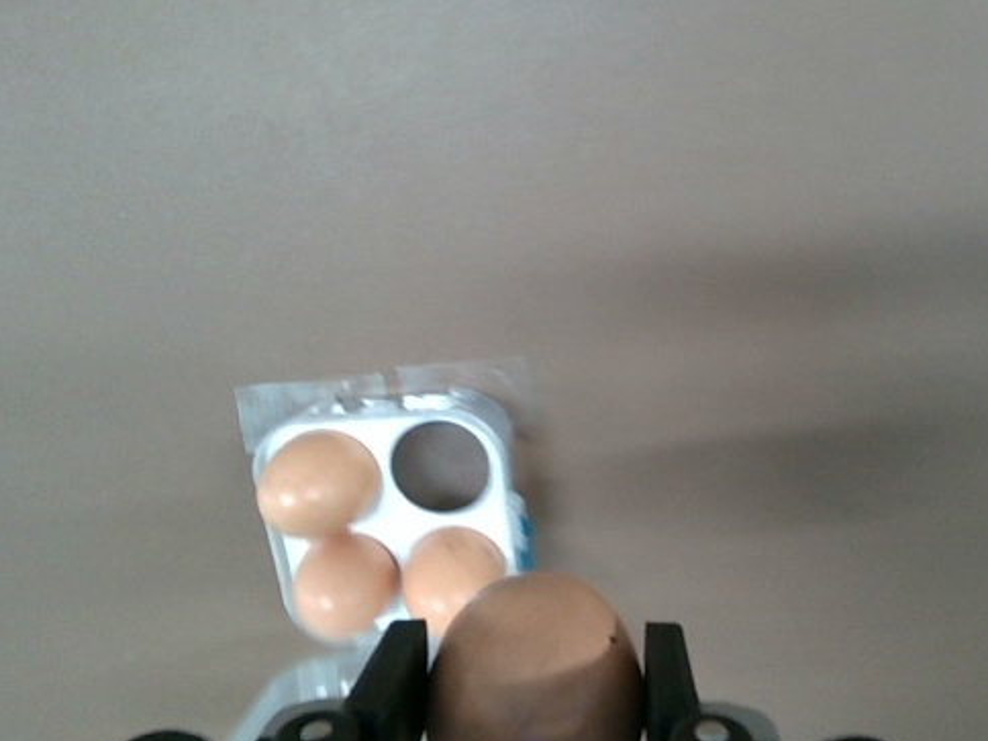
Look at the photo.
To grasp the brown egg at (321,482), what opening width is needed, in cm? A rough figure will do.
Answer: 4
